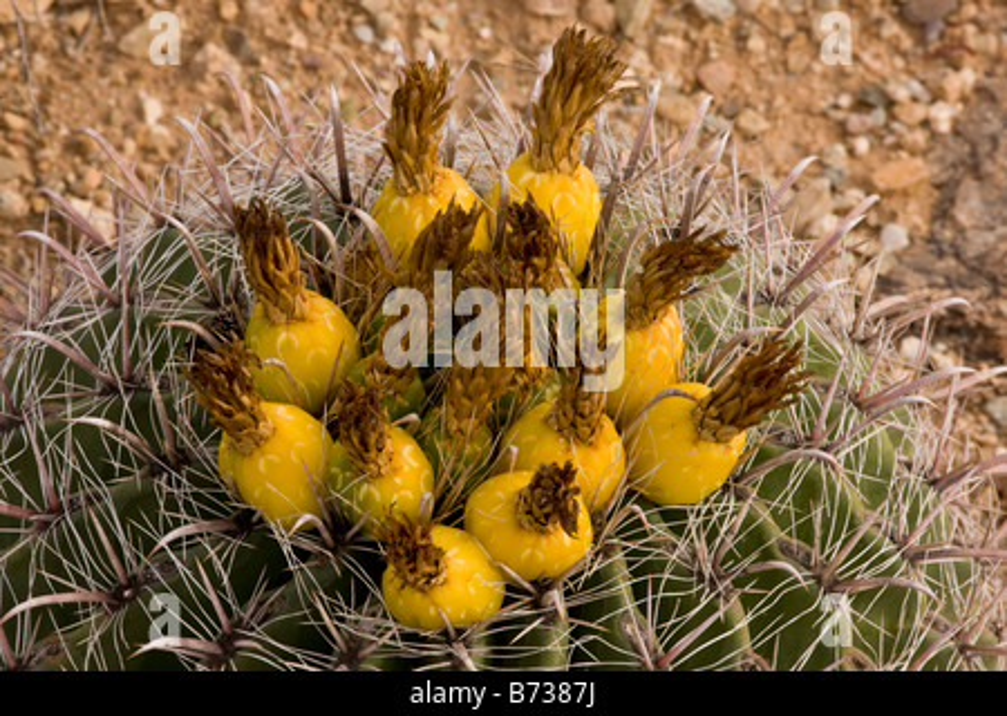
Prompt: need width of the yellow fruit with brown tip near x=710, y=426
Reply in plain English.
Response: Around 1.0 in, I'd say.

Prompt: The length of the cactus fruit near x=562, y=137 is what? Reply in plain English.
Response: Roughly 2.7 in.

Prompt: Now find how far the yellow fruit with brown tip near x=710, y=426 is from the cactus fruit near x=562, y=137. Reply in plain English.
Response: Best guess: 3.6 in.

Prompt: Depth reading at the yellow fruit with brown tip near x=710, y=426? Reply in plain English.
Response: Depth: 17.7 in.

